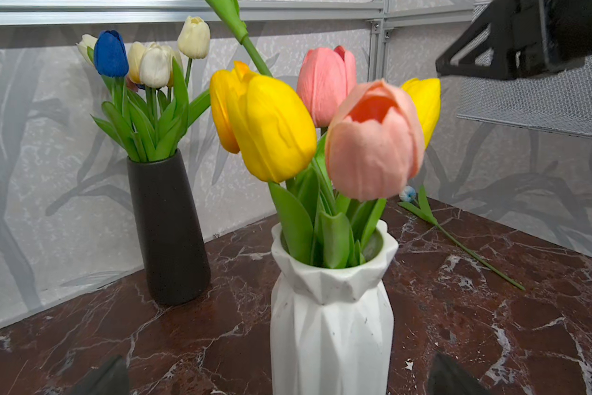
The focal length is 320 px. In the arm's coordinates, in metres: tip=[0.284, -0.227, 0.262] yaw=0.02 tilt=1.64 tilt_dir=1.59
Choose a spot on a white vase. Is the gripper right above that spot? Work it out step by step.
White vase: at (331, 310)
Going straight down, the gripper lands: below the image
Gap right in the image: about 0.028 m
Gap up in the image: about 0.065 m
Image right, in the arm's axes = (cos(yaw), sin(yaw)) = (cos(0.02), sin(0.02)) = (1.000, 0.020)
Image up, in the arm's axes = (-sin(yaw), cos(yaw)) = (-0.020, 1.000)
Move = gap right * image right + gap up * image up = 0.028 * (1.000, 0.020) + 0.065 * (-0.020, 1.000) = (0.027, 0.066) m
Target = tip + move = (0.284, -0.227) + (0.027, 0.066) = (0.311, -0.161) m
Length of the move = sqrt(0.027^2 + 0.066^2) = 0.071 m
Lined up (within 0.02 m)? 0.071 >= 0.02, so no
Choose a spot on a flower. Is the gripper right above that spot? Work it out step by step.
Flower: at (375, 140)
Going straight down, the gripper lands: below the image
Gap right in the image: about 0.036 m
Gap up in the image: about 0.034 m
Image right, in the arm's axes = (cos(yaw), sin(yaw)) = (cos(0.02), sin(0.02)) = (1.000, 0.020)
Image up, in the arm's axes = (-sin(yaw), cos(yaw)) = (-0.020, 1.000)
Move = gap right * image right + gap up * image up = 0.036 * (1.000, 0.020) + 0.034 * (-0.020, 1.000) = (0.035, 0.035) m
Target = tip + move = (0.284, -0.227) + (0.035, 0.035) = (0.319, -0.192) m
Length of the move = sqrt(0.035^2 + 0.035^2) = 0.049 m
Lined up (within 0.02 m)? 0.049 >= 0.02, so no
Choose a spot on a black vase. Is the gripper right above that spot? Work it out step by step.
Black vase: at (174, 257)
Going straight down, the gripper lands: below the image
Gap right in the image: about -0.151 m
Gap up in the image: about 0.318 m
Image right, in the arm's axes = (cos(yaw), sin(yaw)) = (cos(0.02), sin(0.02)) = (1.000, 0.020)
Image up, in the arm's axes = (-sin(yaw), cos(yaw)) = (-0.020, 1.000)
Move = gap right * image right + gap up * image up = -0.151 * (1.000, 0.020) + 0.318 * (-0.020, 1.000) = (-0.157, 0.315) m
Target = tip + move = (0.284, -0.227) + (-0.157, 0.315) = (0.127, 0.088) m
Length of the move = sqrt((-0.157)^2 + 0.315^2) = 0.352 m
Lined up (within 0.02 m)? 0.352 >= 0.02, so no
